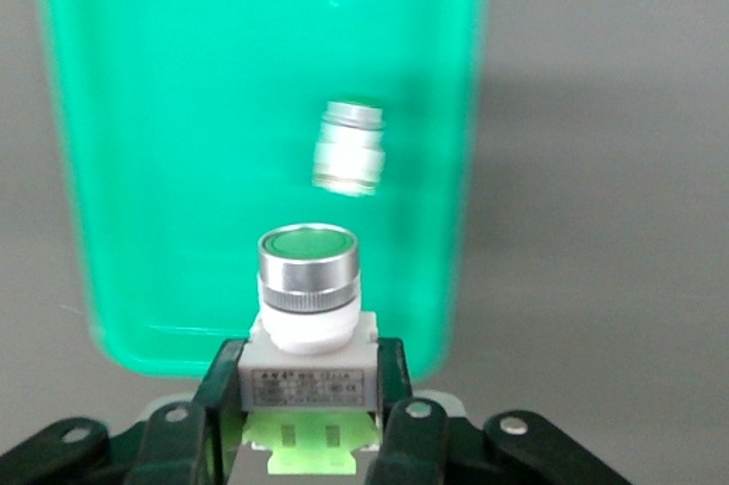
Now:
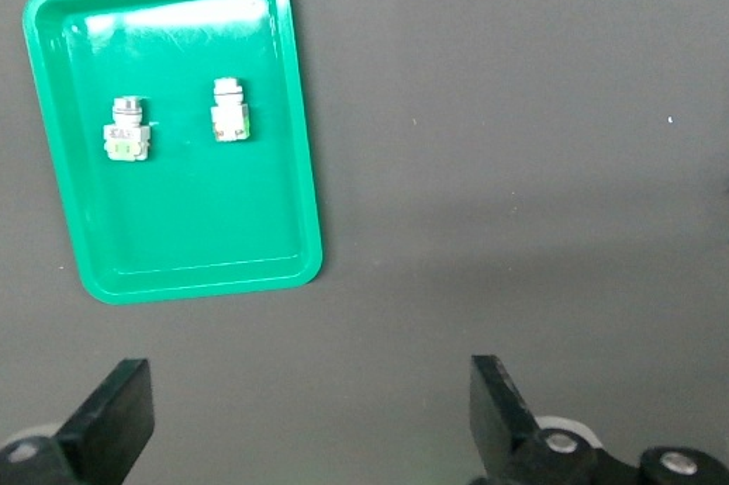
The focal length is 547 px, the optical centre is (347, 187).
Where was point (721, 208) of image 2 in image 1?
out of view
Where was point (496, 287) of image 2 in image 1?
[633, 401]
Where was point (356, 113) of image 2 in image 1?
[517, 170]
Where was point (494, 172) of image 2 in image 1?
[678, 270]
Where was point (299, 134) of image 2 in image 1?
[440, 198]
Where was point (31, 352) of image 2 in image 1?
[18, 401]
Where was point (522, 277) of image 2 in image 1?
[670, 395]
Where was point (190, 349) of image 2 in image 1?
hidden
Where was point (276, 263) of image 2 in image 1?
hidden
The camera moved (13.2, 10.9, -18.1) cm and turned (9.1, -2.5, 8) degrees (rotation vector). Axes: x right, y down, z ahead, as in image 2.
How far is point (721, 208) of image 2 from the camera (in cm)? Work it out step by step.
In image 1: out of view, so can't triangulate
Estimated depth ≈ 58.8 cm
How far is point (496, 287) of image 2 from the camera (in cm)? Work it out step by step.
In image 1: (633, 401)
Lens distortion: small
Corrected for the turn = (633, 401) rotated by (-9.1, 2.5, -8) degrees = (724, 466)
Parallax in x = 724 - 496 = 228 px
Pixels from centre = 724 - 347 = 377 px
Depth = (focal length · move right - pixels from centre · move ahead) / parallax = (547 · 13.2 - 377 · (-18.1)) / 228 = (7220.4 - (-6823.7)) / 228 = 14044.1 / 228 = 61.6 cm
